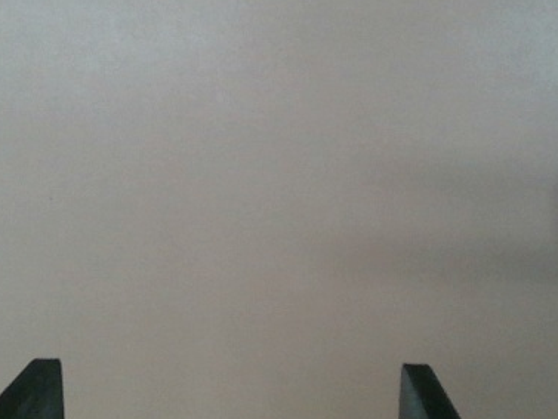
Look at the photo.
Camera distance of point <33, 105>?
I'd say 629 mm.
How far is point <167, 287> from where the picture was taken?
669 mm from the camera.
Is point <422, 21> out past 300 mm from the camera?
yes
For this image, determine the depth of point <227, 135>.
The depth is 633 mm.
